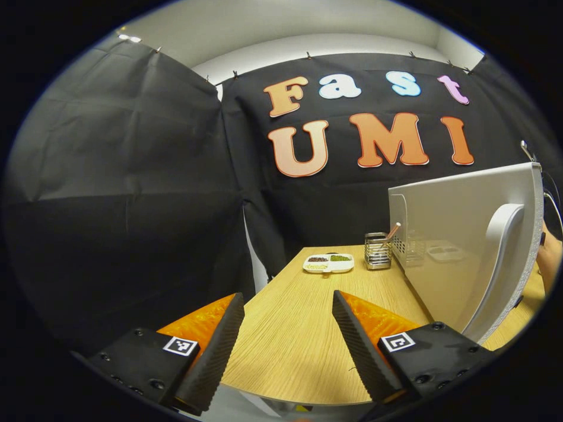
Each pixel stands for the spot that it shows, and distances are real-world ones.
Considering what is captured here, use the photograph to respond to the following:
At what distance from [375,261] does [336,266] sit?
0.396 ft

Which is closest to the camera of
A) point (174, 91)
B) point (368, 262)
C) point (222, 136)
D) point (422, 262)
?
point (422, 262)

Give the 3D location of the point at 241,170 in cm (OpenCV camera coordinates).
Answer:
(-22.2, -25.1, 101.0)

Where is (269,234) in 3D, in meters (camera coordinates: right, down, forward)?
(-0.071, 0.151, 1.068)

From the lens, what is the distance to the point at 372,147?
0.78m

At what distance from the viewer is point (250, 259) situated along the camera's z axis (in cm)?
102.9

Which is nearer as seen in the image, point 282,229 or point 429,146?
point 429,146

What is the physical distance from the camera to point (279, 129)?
920mm

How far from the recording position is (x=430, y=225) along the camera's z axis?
243 millimetres

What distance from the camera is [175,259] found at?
574mm

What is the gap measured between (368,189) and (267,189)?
0.53 meters

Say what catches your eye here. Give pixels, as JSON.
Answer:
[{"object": "open door", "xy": [460, 258]}]

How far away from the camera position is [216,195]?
0.83 m

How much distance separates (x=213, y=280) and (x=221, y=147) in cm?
76.5

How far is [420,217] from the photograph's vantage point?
0.952 ft

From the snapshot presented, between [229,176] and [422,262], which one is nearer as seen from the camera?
[422,262]

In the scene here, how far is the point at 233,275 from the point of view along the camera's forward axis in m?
0.87

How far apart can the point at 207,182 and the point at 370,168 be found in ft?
2.47
